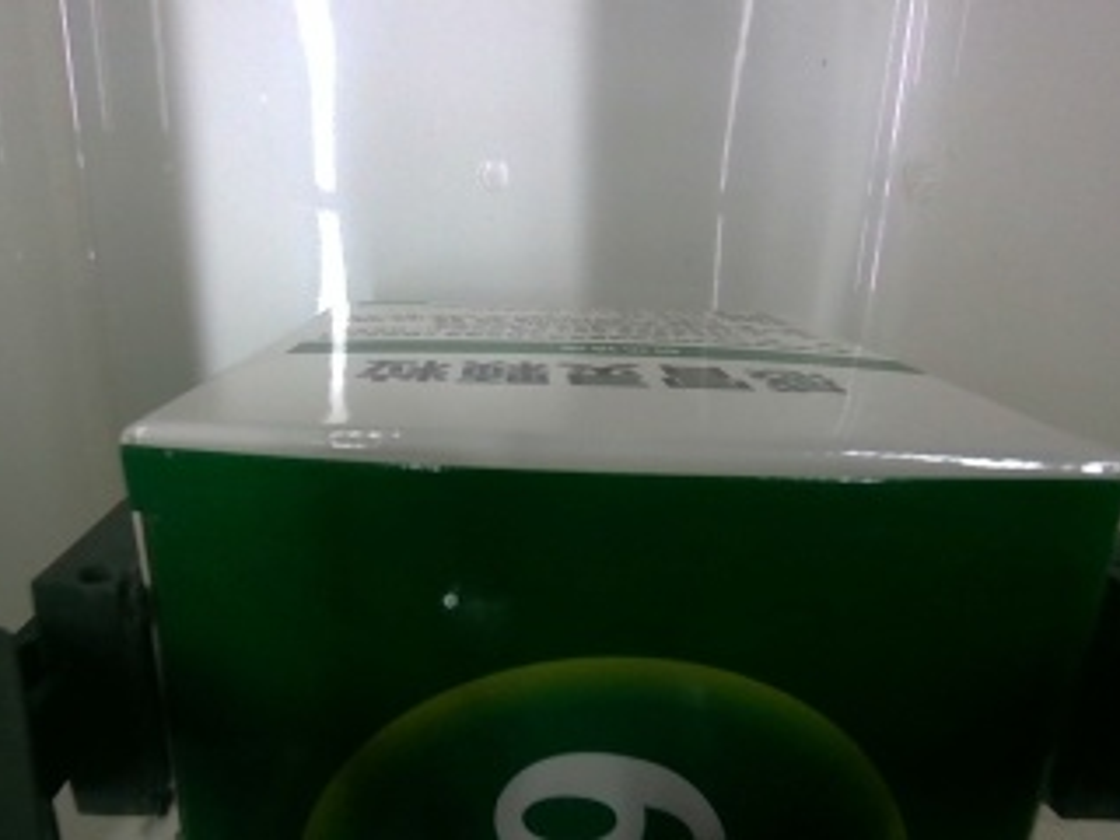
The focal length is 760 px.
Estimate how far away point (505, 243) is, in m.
0.149
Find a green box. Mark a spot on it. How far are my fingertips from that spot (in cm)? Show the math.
Where the fingertips would meet: at (566, 464), depth ≈ 11.2 cm
Green box: at (638, 572), depth ≈ 5.3 cm
Forward = object depth - fingertip depth = 5.3 - 11.2 = -5.9 cm
Right of the fingertips ≈ 0.0 cm
Down from the fingertips ≈ 0.4 cm
Total distance = sqrt(forward^2 + right^2 + down^2) = sqrt((-5.9)^2 + 0.0^2 + 0.4^2) = 5.9 cm
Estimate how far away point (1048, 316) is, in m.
0.156
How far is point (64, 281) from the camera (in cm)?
14.8
